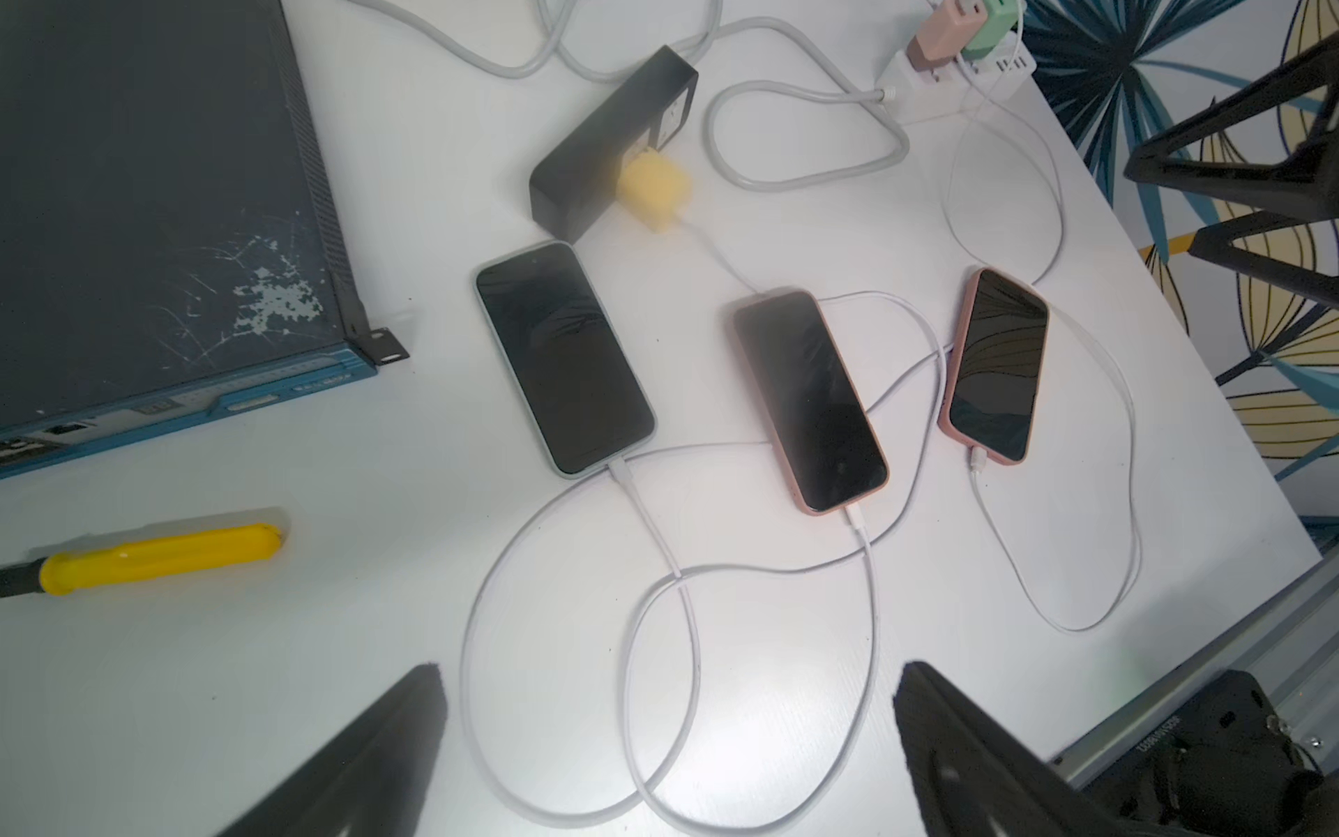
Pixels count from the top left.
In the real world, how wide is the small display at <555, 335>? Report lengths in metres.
roughly 0.070 metres
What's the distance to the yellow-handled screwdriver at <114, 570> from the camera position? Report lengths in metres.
roughly 0.228 metres
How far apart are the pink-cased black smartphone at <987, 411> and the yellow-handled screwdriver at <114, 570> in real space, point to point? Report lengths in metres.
roughly 0.545 metres
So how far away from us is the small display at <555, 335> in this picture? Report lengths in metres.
roughly 0.312 metres
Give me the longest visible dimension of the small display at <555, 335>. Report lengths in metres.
roughly 0.145 metres
